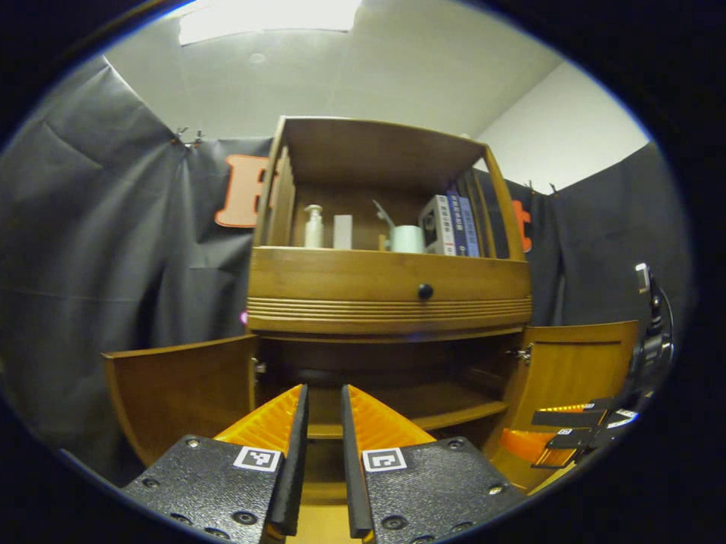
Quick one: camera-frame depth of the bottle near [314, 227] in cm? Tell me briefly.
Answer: Maybe 61.4 cm.
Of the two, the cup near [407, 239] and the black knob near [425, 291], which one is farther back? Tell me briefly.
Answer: Probably the cup.
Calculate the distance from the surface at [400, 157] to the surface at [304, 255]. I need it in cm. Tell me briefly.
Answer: Around 45.8 cm.
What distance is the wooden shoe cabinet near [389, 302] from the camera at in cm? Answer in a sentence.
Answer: That's 34.4 cm.
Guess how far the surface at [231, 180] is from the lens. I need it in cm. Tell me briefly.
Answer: Close to 71.3 cm.
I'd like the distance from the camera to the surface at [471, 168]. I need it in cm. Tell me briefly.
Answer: Somewhere near 60.8 cm.
